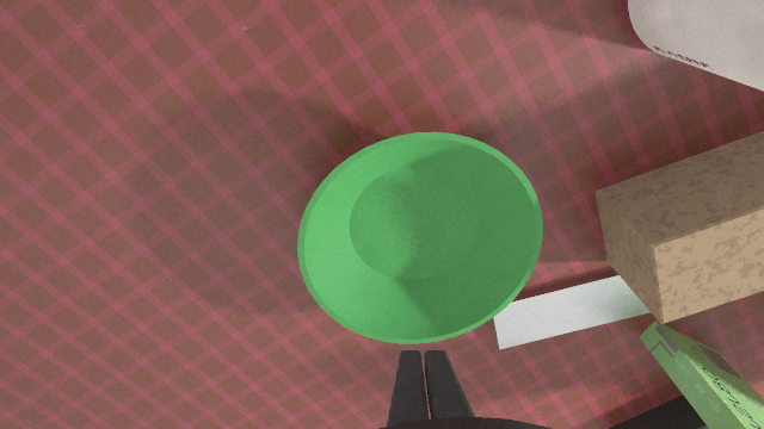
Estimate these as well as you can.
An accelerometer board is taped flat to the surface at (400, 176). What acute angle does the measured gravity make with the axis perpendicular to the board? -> 0 deg
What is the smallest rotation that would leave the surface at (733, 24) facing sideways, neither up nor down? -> 0 deg
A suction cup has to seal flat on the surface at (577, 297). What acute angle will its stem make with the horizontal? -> 90 deg
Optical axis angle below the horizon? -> 62 deg
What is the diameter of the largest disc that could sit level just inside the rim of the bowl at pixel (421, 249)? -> 4 inches
